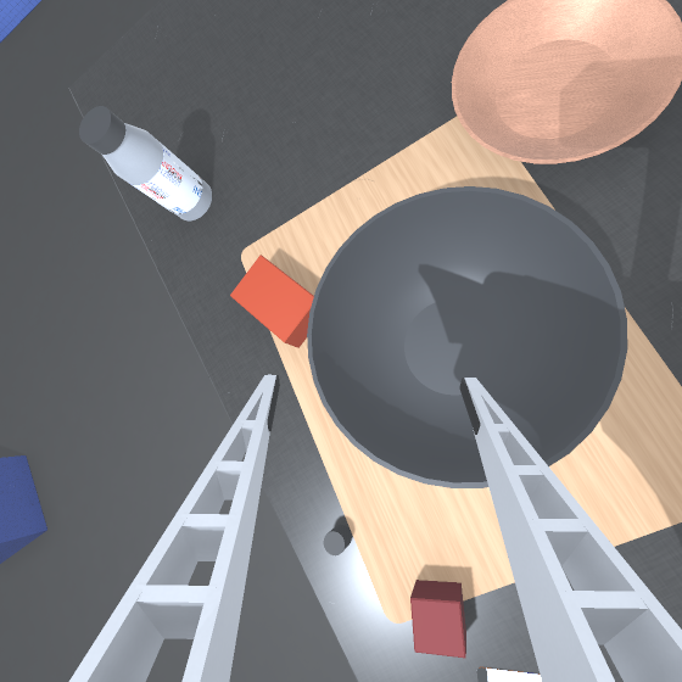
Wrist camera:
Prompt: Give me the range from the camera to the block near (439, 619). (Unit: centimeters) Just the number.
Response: 24

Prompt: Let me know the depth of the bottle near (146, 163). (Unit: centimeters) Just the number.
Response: 31

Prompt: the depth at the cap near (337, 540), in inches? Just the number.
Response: 11

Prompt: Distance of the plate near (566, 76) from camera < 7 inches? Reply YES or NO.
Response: NO

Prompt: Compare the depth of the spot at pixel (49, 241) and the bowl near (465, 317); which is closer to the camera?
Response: bowl near (465, 317)

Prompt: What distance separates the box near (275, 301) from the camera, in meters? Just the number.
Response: 0.31

